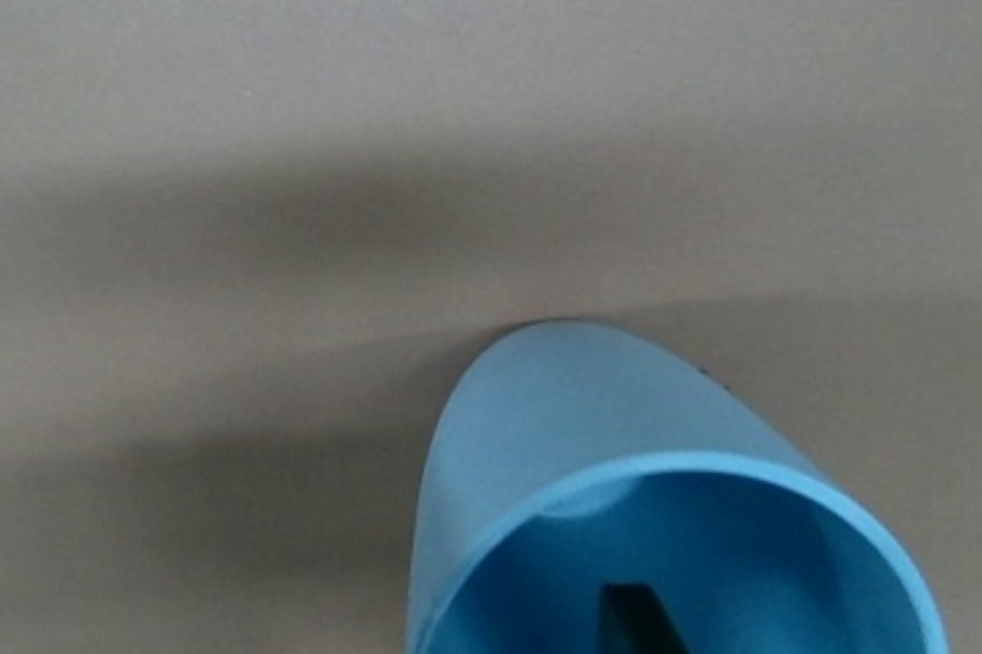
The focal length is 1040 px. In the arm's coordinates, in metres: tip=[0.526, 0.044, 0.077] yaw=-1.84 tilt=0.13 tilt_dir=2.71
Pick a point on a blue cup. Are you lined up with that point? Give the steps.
Blue cup: at (588, 465)
Going straight down, the gripper lands at: (328, 395)
Gap right in the picture ≈ 0.045 m
Gap up in the picture ≈ 0.025 m (measured parallel to the ground, though from here the point appears below the landing spot)
Picture right, in the arm's axes = (cos(yaw), sin(yaw)) = (cos(-1.84), sin(-1.84)) = (-0.266, -0.964)
Picture up, in the arm's axes = (-sin(yaw), cos(yaw)) = (0.964, -0.266)
Move = gap right × picture right + gap up × picture up = 0.045 × (-0.266, -0.964) + 0.025 × (0.964, -0.266) = (0.012, -0.050) m
Target = tip + move = (0.526, 0.044) + (0.012, -0.050) = (0.538, -0.006) m
Length of the move = √(0.012² + (-0.050)²) = 0.051 m
Lined up (within 0.02 m)? 0.051 ≥ 0.02, so no
